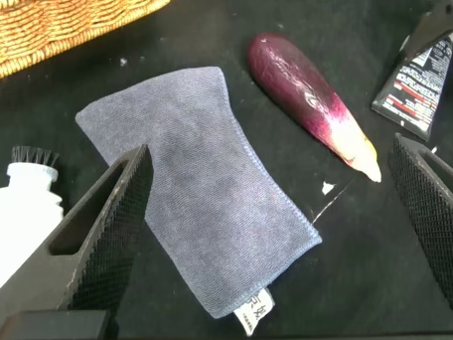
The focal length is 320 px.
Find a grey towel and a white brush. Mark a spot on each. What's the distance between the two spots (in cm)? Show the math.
Grey towel: at (181, 183), depth ≈ 22.0 cm
White brush: at (17, 218), depth ≈ 18.0 cm
Difference in the image plane ≈ 8.7 cm
Depth difference = 22.0 - 18.0 = 4.0 cm
Distance = sqrt(difference in the image plane^2 + depth difference^2) = sqrt(8.7^2 + 4.0^2) = 9.6 cm
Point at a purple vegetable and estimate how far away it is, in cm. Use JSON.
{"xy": [310, 102], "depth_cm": 27.2}
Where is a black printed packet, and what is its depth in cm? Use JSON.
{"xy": [418, 79], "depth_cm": 33.2}
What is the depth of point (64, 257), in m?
0.071
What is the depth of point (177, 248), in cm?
21.1
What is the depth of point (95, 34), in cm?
25.5
